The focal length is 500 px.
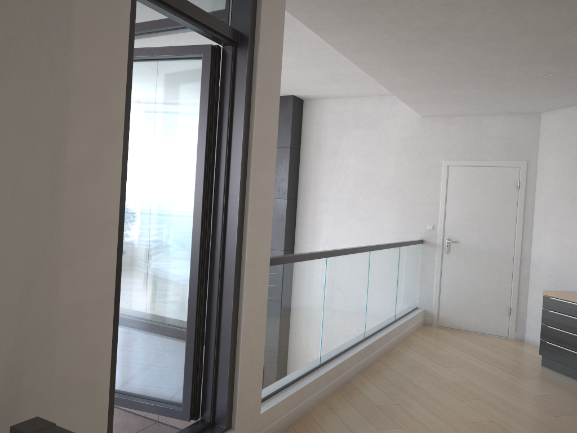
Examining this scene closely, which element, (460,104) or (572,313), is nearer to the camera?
(572,313)

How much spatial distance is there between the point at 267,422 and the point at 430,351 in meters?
2.75

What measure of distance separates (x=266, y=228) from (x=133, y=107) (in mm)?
1018

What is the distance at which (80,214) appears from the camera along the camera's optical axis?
173 centimetres

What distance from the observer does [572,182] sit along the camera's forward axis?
17.7 feet

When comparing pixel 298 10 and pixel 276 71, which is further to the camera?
pixel 298 10

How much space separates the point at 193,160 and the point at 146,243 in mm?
541

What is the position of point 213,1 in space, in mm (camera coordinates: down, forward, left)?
(-1093, 2541, 383)

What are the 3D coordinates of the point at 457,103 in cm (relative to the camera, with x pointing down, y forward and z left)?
(-128, 564, -191)

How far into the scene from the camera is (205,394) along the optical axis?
2.72 metres

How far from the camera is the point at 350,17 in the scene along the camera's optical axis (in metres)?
3.32

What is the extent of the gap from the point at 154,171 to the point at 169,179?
0.11 metres

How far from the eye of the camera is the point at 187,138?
2.72 m

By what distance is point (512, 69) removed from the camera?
4.25 m

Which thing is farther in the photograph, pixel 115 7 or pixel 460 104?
pixel 460 104

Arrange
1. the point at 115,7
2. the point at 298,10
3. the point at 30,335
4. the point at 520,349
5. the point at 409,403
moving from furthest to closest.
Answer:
the point at 520,349
the point at 409,403
the point at 298,10
the point at 115,7
the point at 30,335

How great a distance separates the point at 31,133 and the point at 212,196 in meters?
1.59

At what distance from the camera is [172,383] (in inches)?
108

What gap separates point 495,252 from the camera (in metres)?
6.08

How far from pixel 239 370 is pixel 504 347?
158 inches

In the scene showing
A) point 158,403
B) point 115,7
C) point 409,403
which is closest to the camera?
point 115,7

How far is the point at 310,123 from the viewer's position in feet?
23.9

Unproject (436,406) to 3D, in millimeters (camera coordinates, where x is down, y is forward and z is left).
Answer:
(1417, 3735, -1106)
